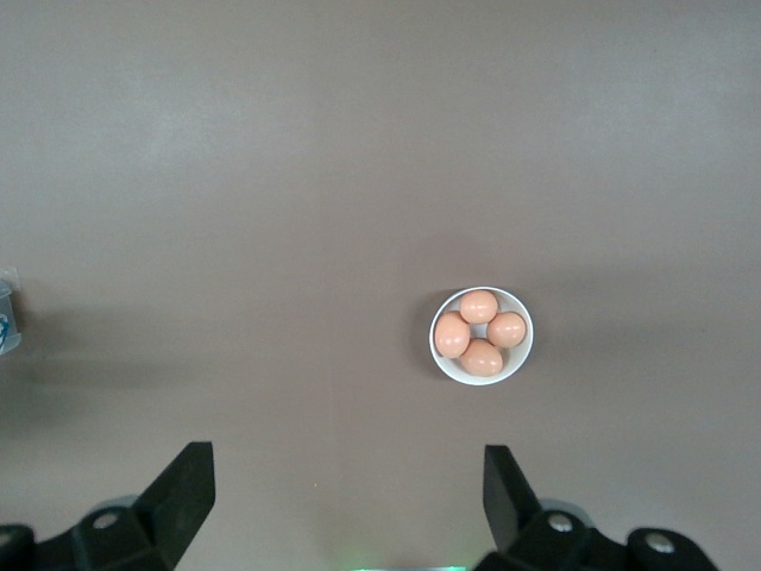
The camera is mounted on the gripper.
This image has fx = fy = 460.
Operator: Compute the distance between the fingertips and the egg at pixel [453, 332].
Robot: 37.0 centimeters.
